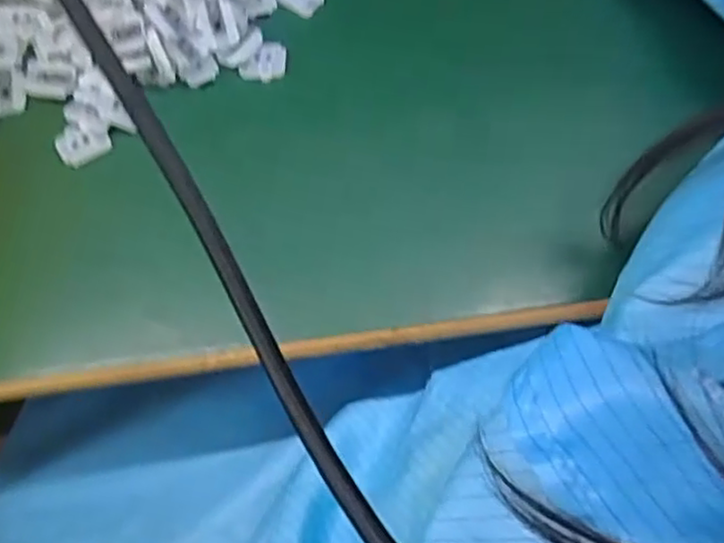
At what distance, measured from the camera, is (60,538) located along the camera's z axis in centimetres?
38.3

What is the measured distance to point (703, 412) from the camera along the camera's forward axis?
0.479 ft

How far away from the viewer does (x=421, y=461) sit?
289mm

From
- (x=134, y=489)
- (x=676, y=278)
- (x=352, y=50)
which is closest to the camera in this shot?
(x=676, y=278)

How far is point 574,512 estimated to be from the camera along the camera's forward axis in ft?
0.547

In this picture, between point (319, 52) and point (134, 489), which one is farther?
point (319, 52)

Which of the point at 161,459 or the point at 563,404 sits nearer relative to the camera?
the point at 563,404

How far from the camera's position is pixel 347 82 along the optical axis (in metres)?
0.466

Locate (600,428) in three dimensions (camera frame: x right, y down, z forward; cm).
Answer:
(5.6, 3.7, 16.2)

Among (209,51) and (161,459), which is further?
(161,459)

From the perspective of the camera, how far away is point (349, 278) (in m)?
0.587

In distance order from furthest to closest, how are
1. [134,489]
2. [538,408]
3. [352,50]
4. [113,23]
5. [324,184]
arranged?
[324,184]
[352,50]
[134,489]
[113,23]
[538,408]

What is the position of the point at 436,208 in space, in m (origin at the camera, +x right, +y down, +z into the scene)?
(0.059, -0.050, 0.545)

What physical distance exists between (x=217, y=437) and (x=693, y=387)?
308 mm

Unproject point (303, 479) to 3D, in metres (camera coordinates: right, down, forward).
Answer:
(-0.028, 0.098, 0.320)

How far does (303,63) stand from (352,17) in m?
0.053

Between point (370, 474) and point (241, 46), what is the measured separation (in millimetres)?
212

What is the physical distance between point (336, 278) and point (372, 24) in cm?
23.1

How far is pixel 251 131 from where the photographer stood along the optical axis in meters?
0.499

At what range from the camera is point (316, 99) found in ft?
1.574

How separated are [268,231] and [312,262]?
48mm

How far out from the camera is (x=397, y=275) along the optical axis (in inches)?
23.04

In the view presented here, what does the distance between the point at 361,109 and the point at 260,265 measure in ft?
0.538
